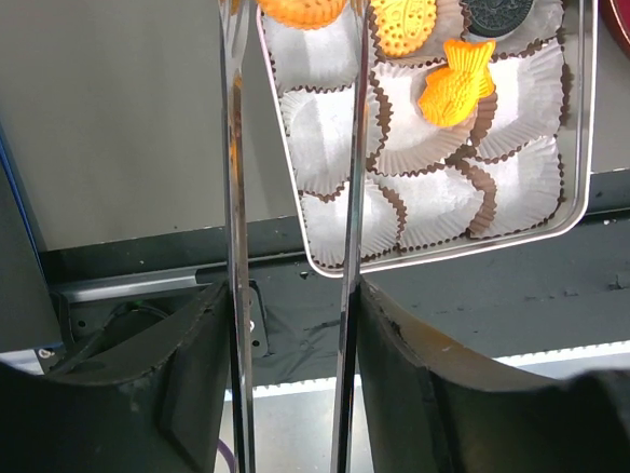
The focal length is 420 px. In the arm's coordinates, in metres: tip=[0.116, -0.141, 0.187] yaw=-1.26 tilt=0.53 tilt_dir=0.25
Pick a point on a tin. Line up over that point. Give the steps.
Tin: pixel (589, 103)
Where the gripper would land: (287, 180)
Error right in the image ≈ 0.179 m
Error up in the image ≈ 0.056 m
Image right, in the arm's axes = (cos(yaw), sin(yaw)) = (cos(-1.26), sin(-1.26)) = (0.306, -0.952)
Image up, in the arm's axes = (-sin(yaw), cos(yaw)) = (0.952, 0.306)
Move = error right × image right + error up × image up = 0.179 × (0.306, -0.952) + 0.056 × (0.952, 0.306) = (0.108, -0.153) m
Target = tip + move = (0.116, -0.141) + (0.108, -0.153) = (0.224, -0.294) m
Length of the move = √(0.108² + (-0.153)²) = 0.187 m
Lined up already (within 0.02 m)? 0.187 ≥ 0.02, so no
